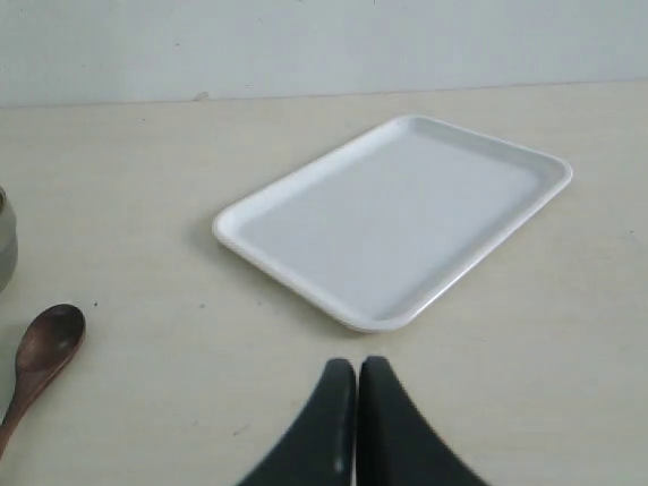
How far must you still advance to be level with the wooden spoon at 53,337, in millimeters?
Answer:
Approximately 208 millimeters
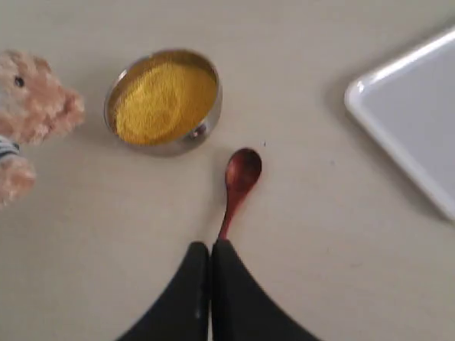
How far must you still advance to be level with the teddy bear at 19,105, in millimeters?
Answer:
Approximately 299 millimeters
